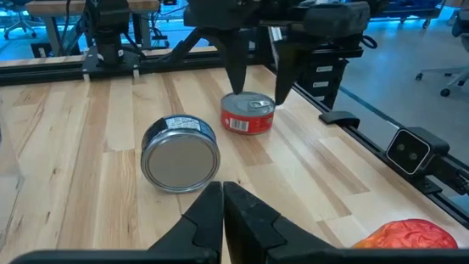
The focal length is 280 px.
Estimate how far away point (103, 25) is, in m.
0.545
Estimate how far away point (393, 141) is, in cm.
33.8
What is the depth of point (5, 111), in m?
0.485
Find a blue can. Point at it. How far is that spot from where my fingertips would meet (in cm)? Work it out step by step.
Where the fingertips would meet: pixel (224, 193), depth ≈ 11.0 cm
Blue can: pixel (179, 153), depth ≈ 27.9 cm
Forward = object depth - fingertip depth = 27.9 - 11.0 = 16.9 cm
Right of the fingertips ≈ -3.0 cm
Down from the fingertips ≈ -1.1 cm
Distance = √(forward² + right² + down²) = √(16.9² + (-3.0)² + (-1.1)²) = 17.2 cm
